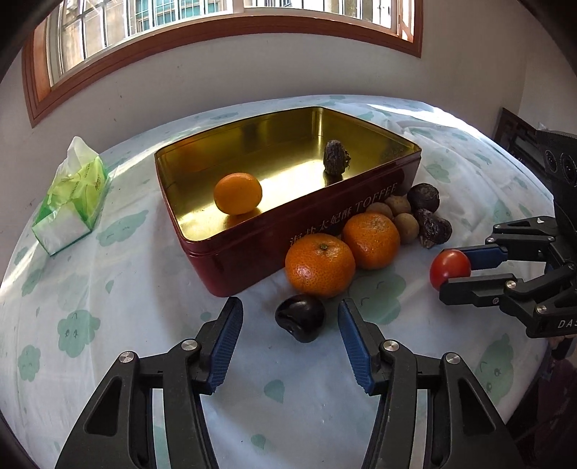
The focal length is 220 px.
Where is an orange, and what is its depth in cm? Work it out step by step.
Position in the image: (319, 262)
Edge pixels: (286, 255), (353, 274)
Size in pixels = sqrt((353 - 286)^2 + (274 - 255)^2) = 70 px
True size ≈ 4.1 cm
Depth = focal length * true size / size in pixels = 220 * 4.1 / 70 = 12.9 cm
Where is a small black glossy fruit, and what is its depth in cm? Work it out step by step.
Position in the image: (301, 315)
Edge pixels: (284, 300), (320, 330)
Size in pixels = sqrt((320 - 284)^2 + (330 - 300)^2) = 47 px
True size ≈ 2.5 cm
Depth = focal length * true size / size in pixels = 220 * 2.5 / 47 = 11.7 cm
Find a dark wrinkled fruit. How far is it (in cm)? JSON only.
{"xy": [435, 230], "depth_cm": 14.4}
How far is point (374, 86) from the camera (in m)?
0.67
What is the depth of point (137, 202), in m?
0.22
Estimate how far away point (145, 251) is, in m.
0.17
